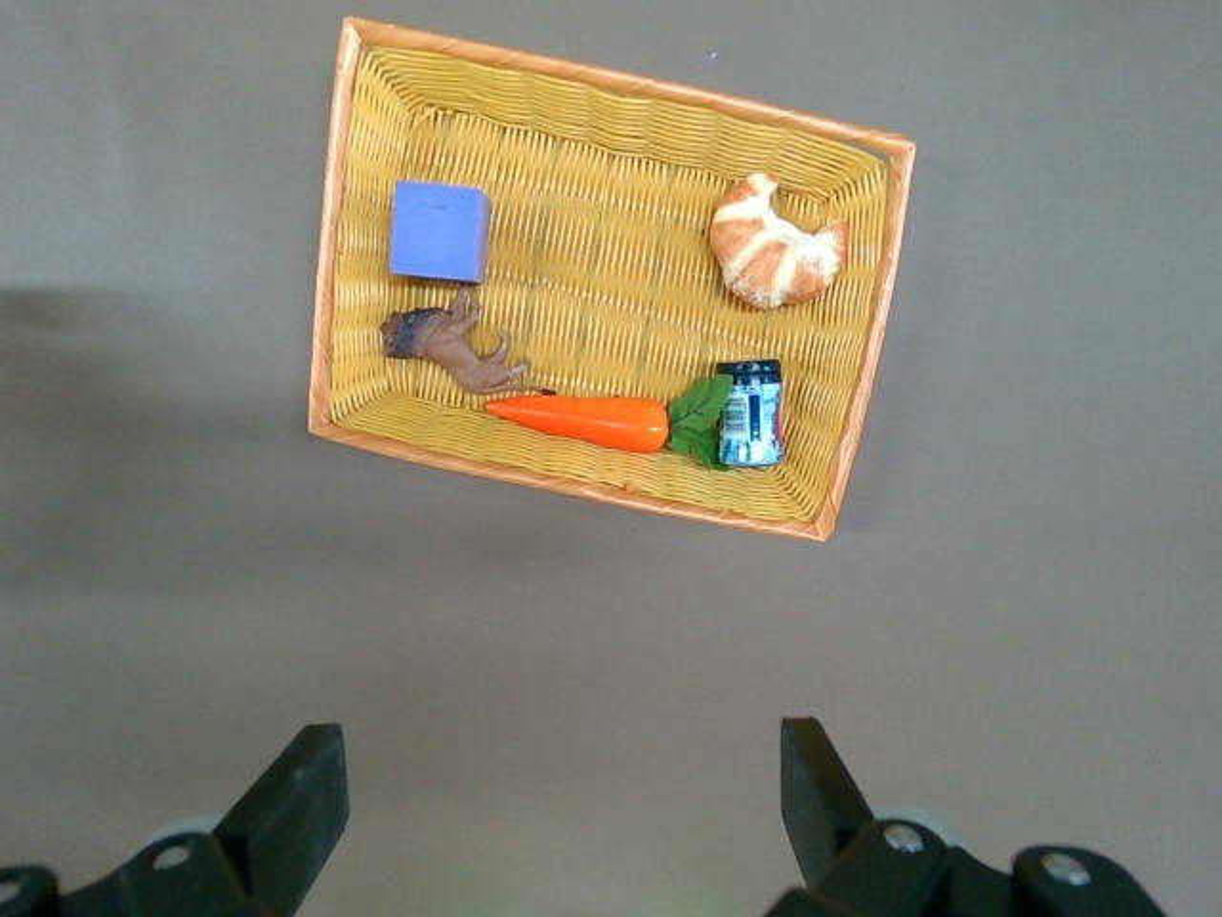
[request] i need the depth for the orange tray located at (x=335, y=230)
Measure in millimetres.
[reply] 502 mm.
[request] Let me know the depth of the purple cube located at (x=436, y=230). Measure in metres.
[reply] 0.507 m.
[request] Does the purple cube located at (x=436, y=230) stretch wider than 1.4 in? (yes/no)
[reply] Yes.
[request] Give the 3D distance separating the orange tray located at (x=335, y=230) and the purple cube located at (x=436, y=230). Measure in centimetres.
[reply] 6.8 cm.
